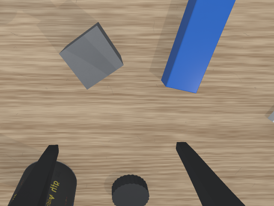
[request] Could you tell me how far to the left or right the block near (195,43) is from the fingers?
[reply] 80 mm right
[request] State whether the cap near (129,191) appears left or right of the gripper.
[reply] right
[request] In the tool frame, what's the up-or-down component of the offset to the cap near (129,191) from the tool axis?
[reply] 140 mm down
